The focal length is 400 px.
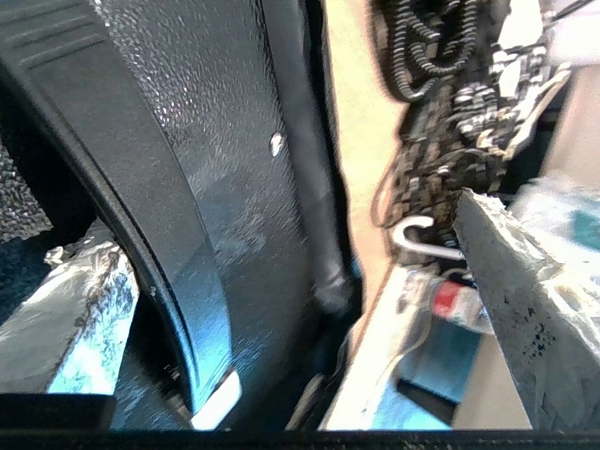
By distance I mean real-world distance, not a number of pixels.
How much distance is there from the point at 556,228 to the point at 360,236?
0.29 m

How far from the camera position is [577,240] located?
1.866 ft

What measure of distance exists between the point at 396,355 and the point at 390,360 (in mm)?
18

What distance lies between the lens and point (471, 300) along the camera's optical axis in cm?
66.9

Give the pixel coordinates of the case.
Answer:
[219,187]

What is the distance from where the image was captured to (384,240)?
572 millimetres

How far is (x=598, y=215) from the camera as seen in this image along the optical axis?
583 millimetres

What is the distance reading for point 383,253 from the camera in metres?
0.58

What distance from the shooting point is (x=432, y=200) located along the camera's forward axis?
0.64 meters

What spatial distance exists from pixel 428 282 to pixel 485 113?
0.30 meters

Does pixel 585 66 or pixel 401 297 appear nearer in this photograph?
pixel 401 297

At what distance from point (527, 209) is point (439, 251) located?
136 mm

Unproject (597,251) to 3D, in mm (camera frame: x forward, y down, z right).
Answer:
(557, 35, 393)

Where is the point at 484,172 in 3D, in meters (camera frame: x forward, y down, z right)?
(0.719, -0.091, 0.319)

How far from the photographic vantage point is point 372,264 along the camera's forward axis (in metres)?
0.56

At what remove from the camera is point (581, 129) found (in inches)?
35.20
